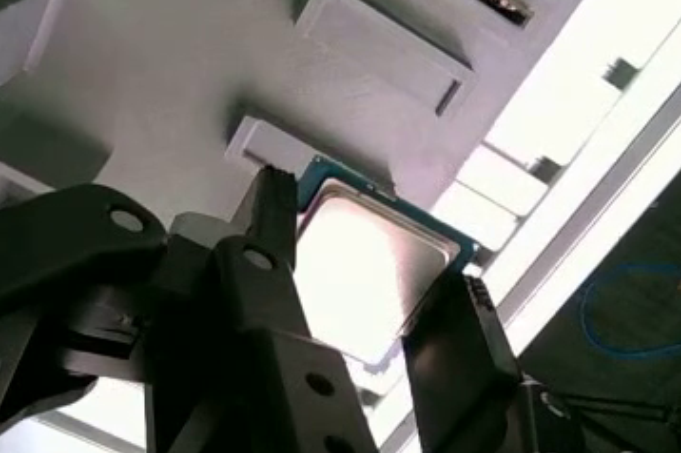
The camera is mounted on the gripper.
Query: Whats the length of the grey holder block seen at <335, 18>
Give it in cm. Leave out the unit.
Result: 5.8
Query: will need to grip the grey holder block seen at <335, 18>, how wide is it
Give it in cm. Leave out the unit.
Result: 1.7
